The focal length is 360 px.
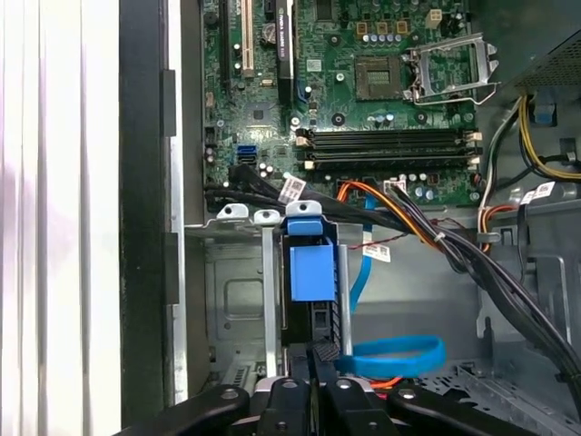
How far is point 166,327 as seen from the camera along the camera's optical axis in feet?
0.51

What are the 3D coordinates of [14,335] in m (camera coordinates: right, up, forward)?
(-0.248, -0.102, 0.321)

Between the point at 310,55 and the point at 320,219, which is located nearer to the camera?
the point at 320,219

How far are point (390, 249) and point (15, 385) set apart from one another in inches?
14.18

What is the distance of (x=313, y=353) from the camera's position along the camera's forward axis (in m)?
0.15

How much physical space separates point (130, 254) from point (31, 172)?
0.26 metres

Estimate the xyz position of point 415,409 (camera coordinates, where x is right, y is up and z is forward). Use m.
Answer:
(0.036, -0.053, 0.102)

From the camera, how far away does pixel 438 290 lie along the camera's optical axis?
1.083 ft

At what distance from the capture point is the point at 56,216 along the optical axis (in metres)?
0.33

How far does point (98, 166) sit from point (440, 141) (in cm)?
31.2

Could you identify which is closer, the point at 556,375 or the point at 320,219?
the point at 320,219

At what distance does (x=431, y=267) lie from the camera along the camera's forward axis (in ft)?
1.09

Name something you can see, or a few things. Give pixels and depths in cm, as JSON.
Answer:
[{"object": "disk", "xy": [310, 269], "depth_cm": 17.1}]

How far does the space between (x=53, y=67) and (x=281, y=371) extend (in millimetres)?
357

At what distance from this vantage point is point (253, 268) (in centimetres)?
32.6

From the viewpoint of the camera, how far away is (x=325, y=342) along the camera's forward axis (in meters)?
0.17

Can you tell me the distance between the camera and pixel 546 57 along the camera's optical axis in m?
0.25

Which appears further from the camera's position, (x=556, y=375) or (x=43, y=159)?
(x=43, y=159)
